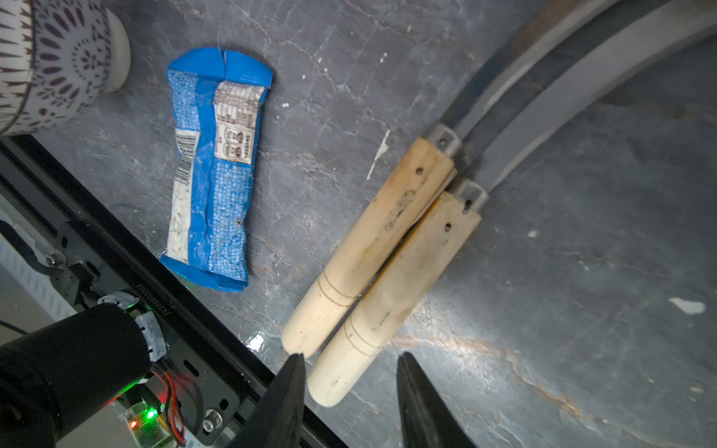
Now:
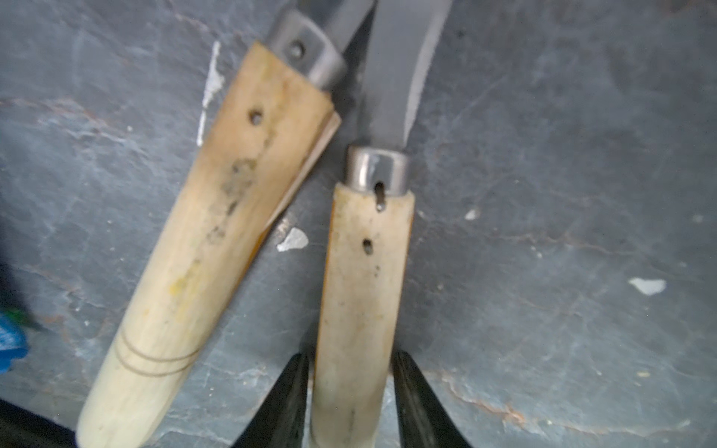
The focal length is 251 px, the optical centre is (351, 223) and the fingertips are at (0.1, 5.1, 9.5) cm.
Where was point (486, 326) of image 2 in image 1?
[544, 318]
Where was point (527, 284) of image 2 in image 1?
[578, 289]
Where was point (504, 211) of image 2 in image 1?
[557, 233]
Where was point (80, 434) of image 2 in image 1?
[285, 336]
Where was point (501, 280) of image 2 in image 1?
[555, 283]
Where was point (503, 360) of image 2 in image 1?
[558, 351]
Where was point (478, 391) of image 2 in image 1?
[537, 375]
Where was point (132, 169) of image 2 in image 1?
[329, 189]
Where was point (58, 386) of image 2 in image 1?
[248, 313]
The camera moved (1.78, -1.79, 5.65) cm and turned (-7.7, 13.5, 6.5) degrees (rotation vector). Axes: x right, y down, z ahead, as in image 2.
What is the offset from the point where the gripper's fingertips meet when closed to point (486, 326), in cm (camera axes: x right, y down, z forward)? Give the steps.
In image 1: (544, 318)
Lens distortion: small
Corrected for the turn = (544, 318) rotated by (7.7, -13.5, -6.5) degrees = (465, 256)
Shift in y = 256 − 326 = -70 px
Pixels from centre = 256 − 223 = 33 px
Depth = (focal length × move down − pixels from centre × move ahead) / shift = (251 × (-1.79) − 33 × 5.65) / (-70) = (-449.29 − 186.45) / (-70) = -635.74 / (-70) = 9.1 cm
Right of the camera ≈ 4.9 cm
Down from the camera ≈ 3.5 cm
Offset = (right, down, depth) − fingertips = (4.9, 3.5, 9.1) − (0.1, 5.1, 9.5) = (4.8, -1.6, -0.4) cm
Between the fingers? maybe
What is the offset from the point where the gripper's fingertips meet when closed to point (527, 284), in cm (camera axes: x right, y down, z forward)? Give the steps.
In image 1: (578, 289)
Lens distortion: small
Corrected for the turn = (578, 289) rotated by (7.7, -13.5, -6.5) degrees = (488, 228)
Shift in y = 228 − 284 = -56 px
Pixels from centre = 228 − 223 = 5 px
Depth = (focal length × move down − pixels from centre × move ahead) / shift = (251 × (-1.79) − 5 × 5.65) / (-56) = (-449.29 − 28.25) / (-56) = -477.54 / (-56) = 8.5 cm
Right of the camera ≈ 6.0 cm
Down from the camera ≈ 1.9 cm
Offset = (right, down, depth) − fingertips = (6.0, 1.9, 8.5) − (0.1, 5.1, 9.5) = (5.9, -3.2, -1.0) cm
Between the fingers? no
